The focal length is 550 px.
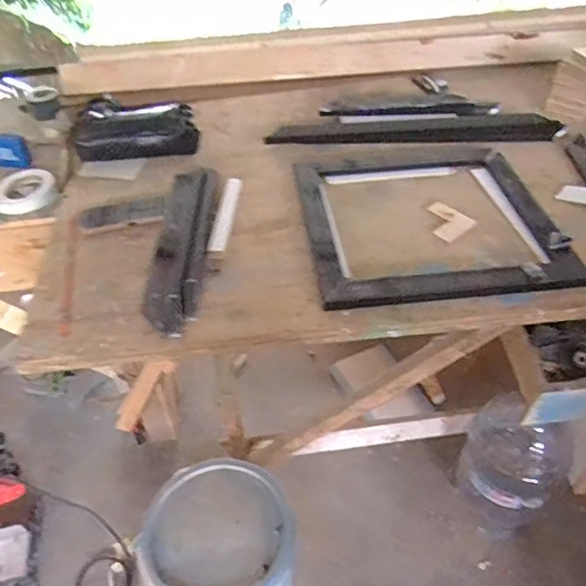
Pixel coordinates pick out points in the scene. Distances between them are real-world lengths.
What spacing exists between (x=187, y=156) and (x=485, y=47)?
2.896 ft

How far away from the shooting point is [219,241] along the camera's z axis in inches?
37.95

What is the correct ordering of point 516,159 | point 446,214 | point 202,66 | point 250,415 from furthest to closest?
point 250,415 > point 202,66 > point 516,159 > point 446,214

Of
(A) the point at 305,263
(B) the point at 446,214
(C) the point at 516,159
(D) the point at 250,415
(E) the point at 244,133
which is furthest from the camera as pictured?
(D) the point at 250,415

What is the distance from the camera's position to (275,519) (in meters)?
1.104

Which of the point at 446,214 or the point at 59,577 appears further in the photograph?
the point at 59,577

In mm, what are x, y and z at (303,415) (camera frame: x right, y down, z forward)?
(31, 370, 1664)

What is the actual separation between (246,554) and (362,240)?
2.111 ft

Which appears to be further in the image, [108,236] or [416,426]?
[416,426]

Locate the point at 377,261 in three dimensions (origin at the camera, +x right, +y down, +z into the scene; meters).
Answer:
(0.154, -0.057, 0.998)

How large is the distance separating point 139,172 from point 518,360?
32.53 inches

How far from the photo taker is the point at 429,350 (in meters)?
1.082

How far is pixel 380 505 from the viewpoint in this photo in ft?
4.592

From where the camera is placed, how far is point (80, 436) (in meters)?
1.688

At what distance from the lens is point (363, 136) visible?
1.249m

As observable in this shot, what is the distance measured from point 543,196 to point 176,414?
3.696ft

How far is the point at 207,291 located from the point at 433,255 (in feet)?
1.307

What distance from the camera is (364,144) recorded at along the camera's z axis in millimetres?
1256

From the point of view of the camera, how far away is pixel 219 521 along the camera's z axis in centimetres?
108.6

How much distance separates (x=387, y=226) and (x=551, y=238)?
0.285 m

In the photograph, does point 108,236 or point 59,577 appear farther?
point 59,577

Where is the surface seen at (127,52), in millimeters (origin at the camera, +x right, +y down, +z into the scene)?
(-415, -605, 1390)

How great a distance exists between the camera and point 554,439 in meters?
1.309
